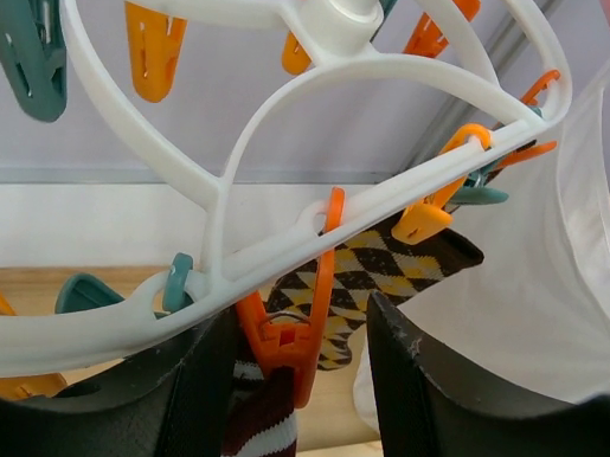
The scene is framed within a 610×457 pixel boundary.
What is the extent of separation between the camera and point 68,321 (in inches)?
3.75

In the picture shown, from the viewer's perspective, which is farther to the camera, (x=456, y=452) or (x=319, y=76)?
(x=319, y=76)

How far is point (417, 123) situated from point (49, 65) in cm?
60.9

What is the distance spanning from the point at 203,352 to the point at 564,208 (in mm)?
317

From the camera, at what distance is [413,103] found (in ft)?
2.161

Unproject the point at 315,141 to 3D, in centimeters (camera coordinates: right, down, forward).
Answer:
(1.6, -13.0, 69.5)

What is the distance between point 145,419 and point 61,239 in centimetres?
59.7

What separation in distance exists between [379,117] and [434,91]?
0.272 ft

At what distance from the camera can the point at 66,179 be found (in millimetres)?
636

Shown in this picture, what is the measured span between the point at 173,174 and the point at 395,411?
72 millimetres

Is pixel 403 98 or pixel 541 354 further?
pixel 403 98

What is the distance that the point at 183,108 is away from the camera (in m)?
0.591

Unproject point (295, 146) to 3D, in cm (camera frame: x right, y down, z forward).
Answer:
(-1.4, -12.3, 69.8)

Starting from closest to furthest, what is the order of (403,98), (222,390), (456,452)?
(456,452) → (222,390) → (403,98)

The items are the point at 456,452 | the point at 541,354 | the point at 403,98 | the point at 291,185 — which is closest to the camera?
the point at 456,452

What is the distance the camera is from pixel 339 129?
0.683m

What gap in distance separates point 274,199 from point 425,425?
2.087 ft

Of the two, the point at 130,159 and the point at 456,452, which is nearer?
the point at 456,452

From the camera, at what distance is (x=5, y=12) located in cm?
13.9

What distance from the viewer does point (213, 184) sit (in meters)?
0.104

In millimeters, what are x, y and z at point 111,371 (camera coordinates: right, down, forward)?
(-36, 26, 86)

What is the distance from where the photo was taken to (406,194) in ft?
0.455

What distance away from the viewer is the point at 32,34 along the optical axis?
147 millimetres
